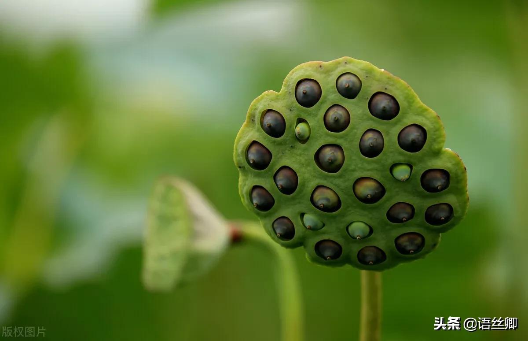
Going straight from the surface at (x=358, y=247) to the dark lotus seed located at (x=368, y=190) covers 3.1 centimetres.
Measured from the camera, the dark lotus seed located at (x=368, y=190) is 33.5 centimetres away.
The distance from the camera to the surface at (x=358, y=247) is 35.1 centimetres.
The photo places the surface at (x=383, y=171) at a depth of 33.4 centimetres.
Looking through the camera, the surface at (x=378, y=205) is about 34.1 centimetres away.
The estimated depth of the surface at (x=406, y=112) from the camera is 32.5 centimetres.
